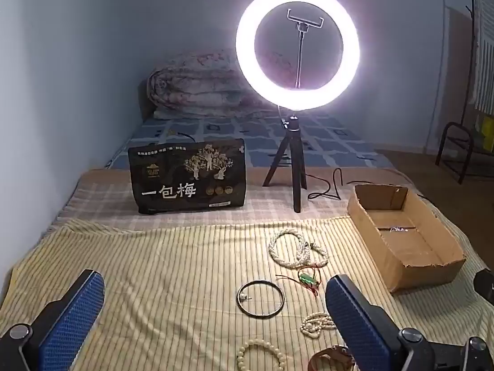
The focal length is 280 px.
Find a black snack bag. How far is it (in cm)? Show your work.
Location: (189, 178)
Edges: (130, 180), (245, 172)
Size in the image = sqrt((245 - 130)**2 + (180 - 172)**2) = 115 px
Physical size ~ 23.6 cm
Depth = focal length * physical size / size in the image = 280 * 23.6 / 115 = 57.5 cm
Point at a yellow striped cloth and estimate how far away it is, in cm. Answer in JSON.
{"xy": [166, 318], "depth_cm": 35.2}
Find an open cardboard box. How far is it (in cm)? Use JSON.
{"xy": [407, 237], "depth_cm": 46.7}
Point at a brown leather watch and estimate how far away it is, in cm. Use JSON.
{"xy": [330, 367], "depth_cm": 27.5}
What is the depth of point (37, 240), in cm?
48.2
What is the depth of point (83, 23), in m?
0.613
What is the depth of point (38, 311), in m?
0.338
